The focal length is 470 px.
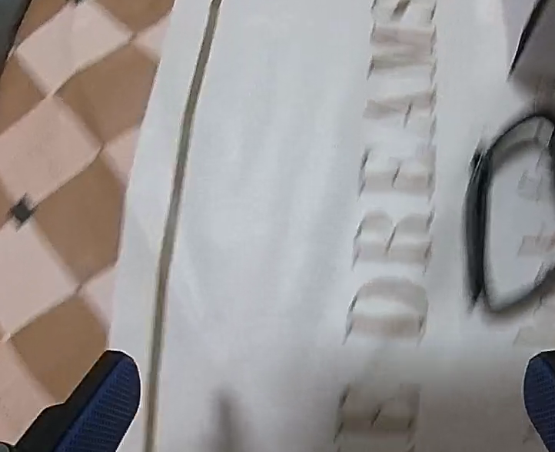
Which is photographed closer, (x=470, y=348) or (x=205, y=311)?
(x=470, y=348)

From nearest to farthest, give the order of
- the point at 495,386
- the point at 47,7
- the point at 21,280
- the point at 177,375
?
the point at 495,386 < the point at 177,375 < the point at 21,280 < the point at 47,7

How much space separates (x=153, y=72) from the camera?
20.6 centimetres

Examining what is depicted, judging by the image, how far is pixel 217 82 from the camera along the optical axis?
199 millimetres

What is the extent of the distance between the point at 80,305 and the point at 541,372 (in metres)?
0.175

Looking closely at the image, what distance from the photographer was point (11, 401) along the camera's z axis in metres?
0.187

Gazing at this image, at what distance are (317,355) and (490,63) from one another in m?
0.141

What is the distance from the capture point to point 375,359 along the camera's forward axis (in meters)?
0.165

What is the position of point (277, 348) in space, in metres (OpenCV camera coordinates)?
(-0.001, 0.045, 0.172)

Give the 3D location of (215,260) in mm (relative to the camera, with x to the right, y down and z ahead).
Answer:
(-24, 13, 183)

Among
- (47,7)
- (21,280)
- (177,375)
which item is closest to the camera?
(177,375)

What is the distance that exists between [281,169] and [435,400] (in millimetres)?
107

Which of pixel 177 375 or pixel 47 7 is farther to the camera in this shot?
pixel 47 7

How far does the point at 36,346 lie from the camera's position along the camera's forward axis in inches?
7.47

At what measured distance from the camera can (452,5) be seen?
18.9 centimetres

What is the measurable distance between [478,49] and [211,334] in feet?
0.536

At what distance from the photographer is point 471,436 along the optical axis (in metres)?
0.152

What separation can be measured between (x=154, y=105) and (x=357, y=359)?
0.451 feet

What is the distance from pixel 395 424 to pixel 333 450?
0.025 meters

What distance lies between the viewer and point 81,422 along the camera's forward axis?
8.5cm

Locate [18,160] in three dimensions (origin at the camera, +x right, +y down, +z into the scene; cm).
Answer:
(-13.2, -3.2, 21.2)

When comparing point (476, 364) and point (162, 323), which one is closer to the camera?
point (476, 364)

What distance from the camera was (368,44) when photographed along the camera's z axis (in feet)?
0.627
